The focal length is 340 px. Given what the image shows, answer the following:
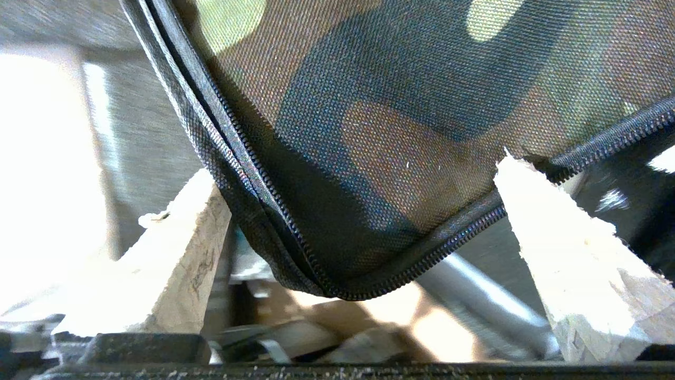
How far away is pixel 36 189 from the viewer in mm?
516

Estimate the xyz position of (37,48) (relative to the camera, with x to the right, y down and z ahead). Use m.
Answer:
(-0.408, -0.193, 0.455)

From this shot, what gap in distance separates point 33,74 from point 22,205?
0.200 m

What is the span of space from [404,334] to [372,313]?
7.4 centimetres

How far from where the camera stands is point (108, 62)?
50.3 centimetres

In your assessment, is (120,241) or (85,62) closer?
(85,62)

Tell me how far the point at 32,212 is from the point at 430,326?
24.68 inches

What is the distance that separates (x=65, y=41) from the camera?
0.468 m

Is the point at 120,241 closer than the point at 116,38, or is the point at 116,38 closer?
the point at 116,38

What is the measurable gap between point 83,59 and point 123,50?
0.054 meters

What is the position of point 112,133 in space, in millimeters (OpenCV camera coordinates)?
(-366, -94, 544)

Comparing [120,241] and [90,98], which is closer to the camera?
[90,98]

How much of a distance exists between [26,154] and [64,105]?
0.292 feet

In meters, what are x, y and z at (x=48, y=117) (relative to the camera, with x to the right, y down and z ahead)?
(-0.424, -0.107, 0.490)

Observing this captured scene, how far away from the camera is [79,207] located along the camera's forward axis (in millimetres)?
559

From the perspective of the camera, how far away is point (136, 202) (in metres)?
0.611

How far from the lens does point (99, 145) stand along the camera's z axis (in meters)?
0.541

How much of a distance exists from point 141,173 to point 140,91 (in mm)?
144

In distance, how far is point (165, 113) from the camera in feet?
1.890

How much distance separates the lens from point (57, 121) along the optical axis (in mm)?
498

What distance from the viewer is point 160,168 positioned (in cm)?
61.1
